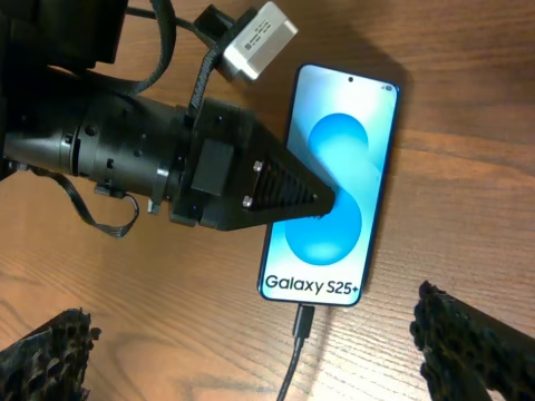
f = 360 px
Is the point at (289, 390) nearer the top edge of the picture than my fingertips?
No.

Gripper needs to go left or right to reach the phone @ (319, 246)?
Pretty sure it's right.

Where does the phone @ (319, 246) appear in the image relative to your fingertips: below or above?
In the image, the phone @ (319, 246) is above the fingertips.

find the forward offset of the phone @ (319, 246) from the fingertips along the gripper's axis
It's 13.9 cm.

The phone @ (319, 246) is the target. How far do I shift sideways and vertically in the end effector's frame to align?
Move 5.5 cm right and 6.1 cm down.

